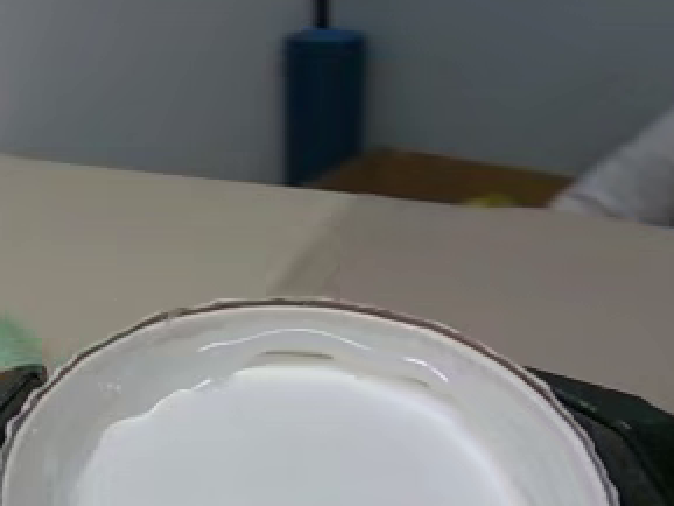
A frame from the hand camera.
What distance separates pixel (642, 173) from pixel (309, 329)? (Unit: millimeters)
1069

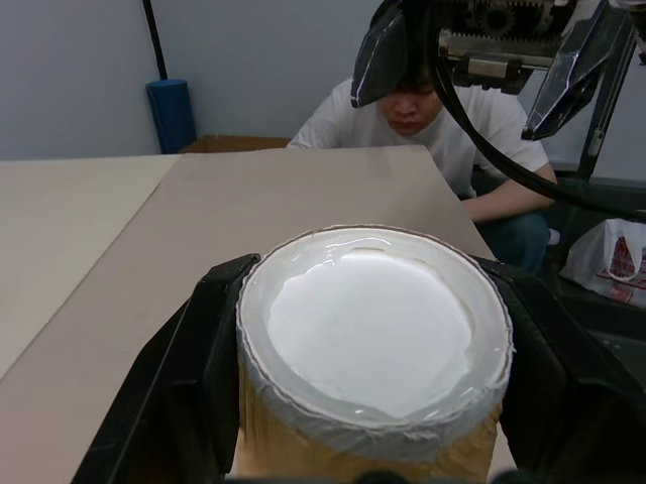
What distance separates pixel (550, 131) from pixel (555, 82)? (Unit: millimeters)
14

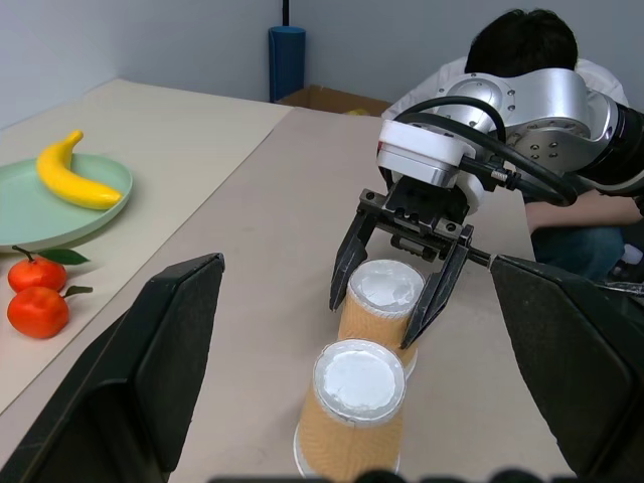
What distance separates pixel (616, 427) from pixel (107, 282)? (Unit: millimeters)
402

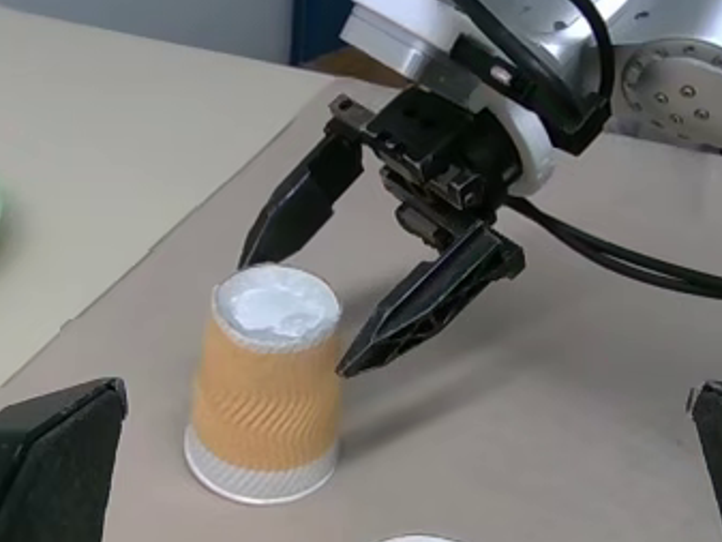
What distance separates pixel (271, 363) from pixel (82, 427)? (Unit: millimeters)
243

